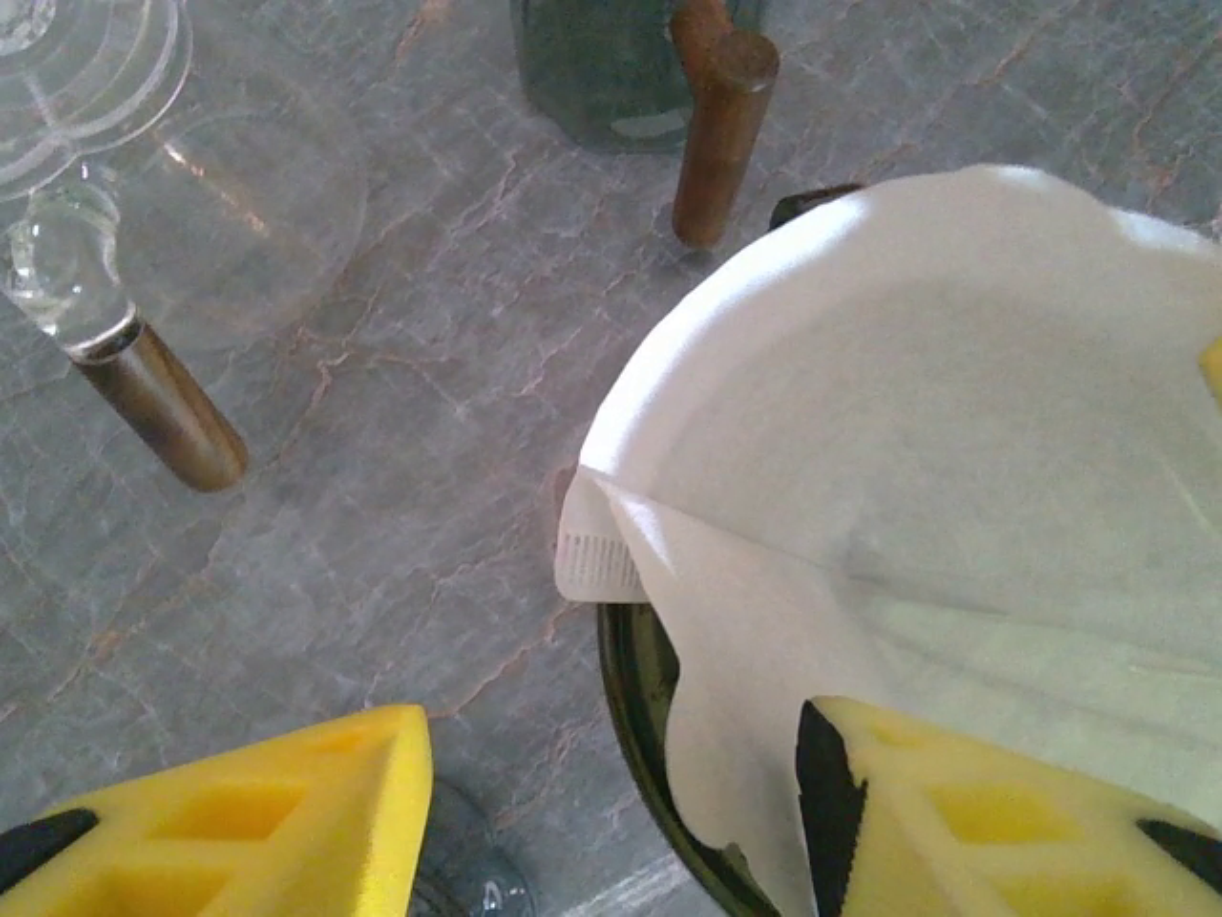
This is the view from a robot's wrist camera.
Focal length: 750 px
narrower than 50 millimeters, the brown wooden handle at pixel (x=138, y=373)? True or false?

true

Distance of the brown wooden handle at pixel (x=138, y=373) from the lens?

Close to 19.6 centimeters.

